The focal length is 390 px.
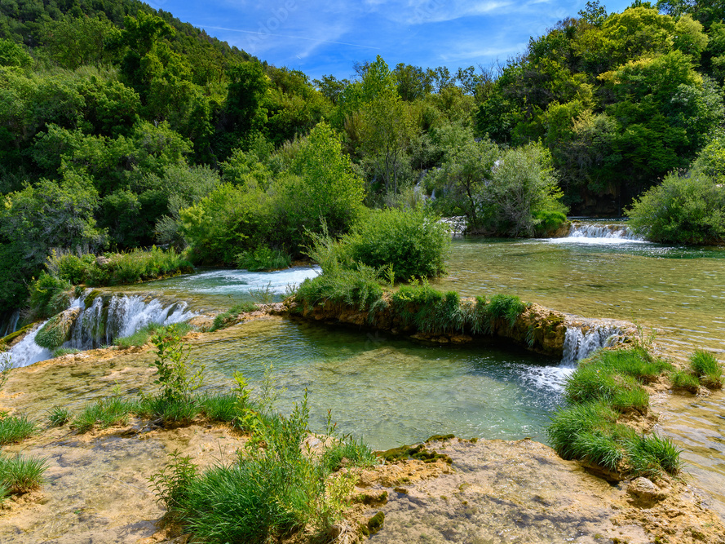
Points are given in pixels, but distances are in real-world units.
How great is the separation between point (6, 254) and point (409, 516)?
27.6 m

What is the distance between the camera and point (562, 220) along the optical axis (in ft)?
79.6

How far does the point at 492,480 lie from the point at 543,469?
0.56m

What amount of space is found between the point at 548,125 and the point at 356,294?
112 ft

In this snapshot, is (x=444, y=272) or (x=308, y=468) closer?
(x=308, y=468)

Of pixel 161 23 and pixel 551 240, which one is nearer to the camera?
pixel 551 240

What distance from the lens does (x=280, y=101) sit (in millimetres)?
46780

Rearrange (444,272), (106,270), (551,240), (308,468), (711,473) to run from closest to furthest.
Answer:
1. (308,468)
2. (711,473)
3. (444,272)
4. (106,270)
5. (551,240)

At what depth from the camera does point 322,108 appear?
47.1m

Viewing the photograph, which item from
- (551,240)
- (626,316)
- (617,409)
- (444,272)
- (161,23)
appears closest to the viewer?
(617,409)

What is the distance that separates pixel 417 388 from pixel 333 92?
56.4 m

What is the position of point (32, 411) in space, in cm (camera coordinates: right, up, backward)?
(-463, -196, -564)

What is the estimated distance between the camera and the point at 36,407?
5832 mm

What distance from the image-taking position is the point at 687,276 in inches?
443

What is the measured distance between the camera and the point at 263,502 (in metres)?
2.58

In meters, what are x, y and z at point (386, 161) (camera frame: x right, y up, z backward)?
(1.96, 8.59, -30.16)

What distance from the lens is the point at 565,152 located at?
32.8 metres

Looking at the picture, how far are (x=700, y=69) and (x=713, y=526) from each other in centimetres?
4952

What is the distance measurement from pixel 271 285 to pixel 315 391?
901cm

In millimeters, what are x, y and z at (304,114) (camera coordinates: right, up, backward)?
(-6661, 18358, -45472)

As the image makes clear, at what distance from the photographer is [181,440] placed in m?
4.37

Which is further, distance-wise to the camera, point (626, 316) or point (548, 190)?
point (548, 190)

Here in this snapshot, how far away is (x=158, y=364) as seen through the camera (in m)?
4.76
